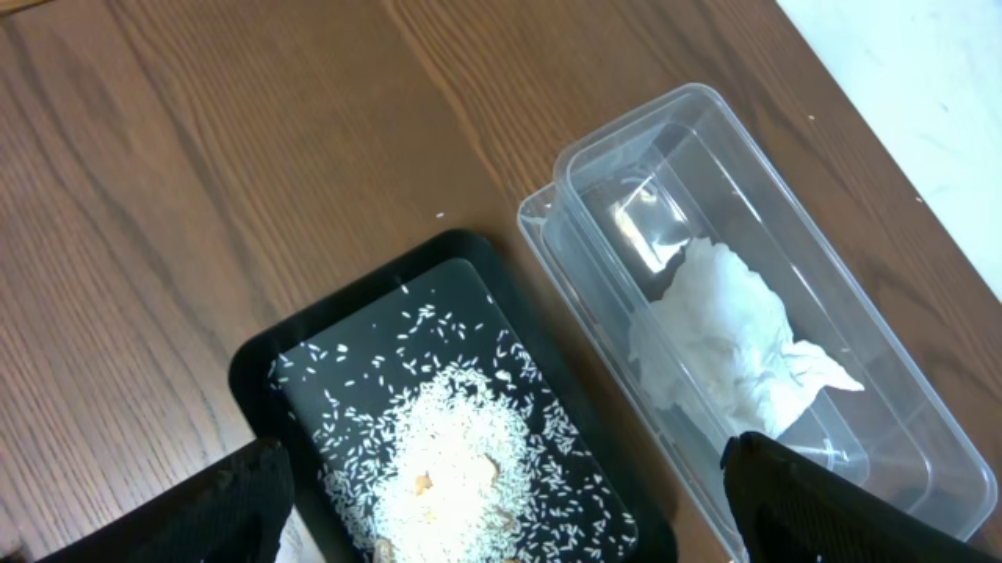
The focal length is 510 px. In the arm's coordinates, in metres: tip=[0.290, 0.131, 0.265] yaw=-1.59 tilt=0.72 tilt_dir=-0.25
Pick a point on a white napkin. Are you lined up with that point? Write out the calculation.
White napkin: at (763, 372)
Spot straight below the gripper: (426, 419)
Error right in the image ≈ 0.240 m
Error up in the image ≈ 0.036 m
Image right, in the arm's axes = (cos(yaw), sin(yaw)) = (cos(-1.59), sin(-1.59)) = (-0.019, -1.000)
Image up, in the arm's axes = (-sin(yaw), cos(yaw)) = (1.000, -0.019)
Move = error right × image right + error up × image up = 0.240 × (-0.019, -1.000) + 0.036 × (1.000, -0.019) = (0.031, -0.241) m
Goal = tip + move = (0.290, 0.131) + (0.031, -0.241) = (0.321, -0.110) m
Length of the move = √(0.031² + (-0.241)²) = 0.243 m
Lined up (within 0.02 m)? 0.243 ≥ 0.02, so no
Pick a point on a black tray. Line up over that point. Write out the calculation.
Black tray: at (342, 310)
Spot straight below the gripper: (426, 419)
Error right in the image ≈ -0.063 m
Error up in the image ≈ 0.076 m
Image right, in the arm's axes = (cos(yaw), sin(yaw)) = (cos(-1.59), sin(-1.59)) = (-0.019, -1.000)
Image up, in the arm's axes = (-sin(yaw), cos(yaw)) = (1.000, -0.019)
Move = error right × image right + error up × image up = -0.063 × (-0.019, -1.000) + 0.076 × (1.000, -0.019) = (0.077, 0.062) m
Goal = tip + move = (0.290, 0.131) + (0.077, 0.062) = (0.367, 0.193) m
Length of the move = √(0.077² + 0.062²) = 0.099 m
Lined up to begin with (within 0.02 m)? 0.099 ≥ 0.02, so no
